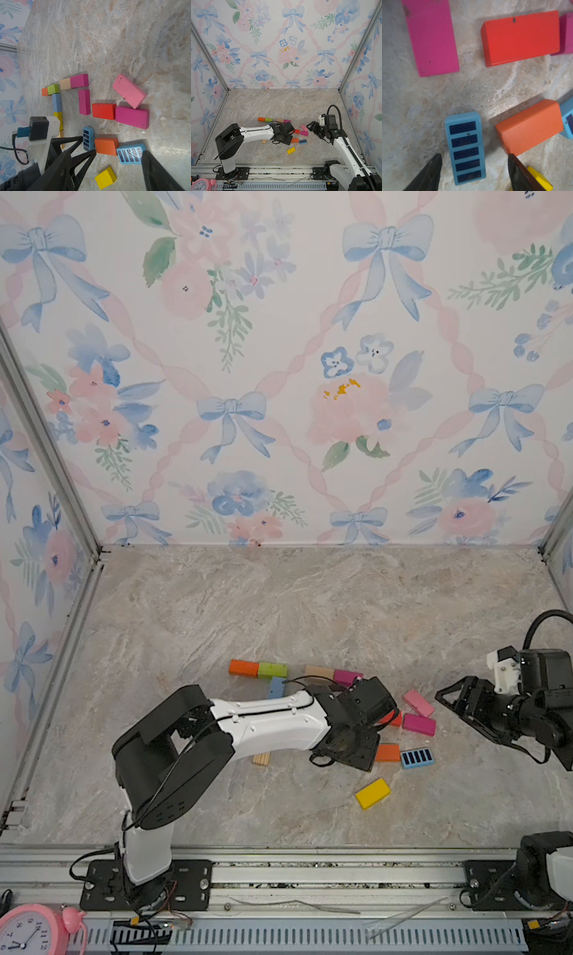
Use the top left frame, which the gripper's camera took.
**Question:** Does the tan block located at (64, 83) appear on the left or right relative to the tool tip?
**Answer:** Going by the photo, left.

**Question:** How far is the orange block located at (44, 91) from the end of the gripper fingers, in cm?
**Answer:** Approximately 42.1 centimeters.

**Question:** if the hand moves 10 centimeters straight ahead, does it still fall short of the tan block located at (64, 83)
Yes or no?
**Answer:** yes

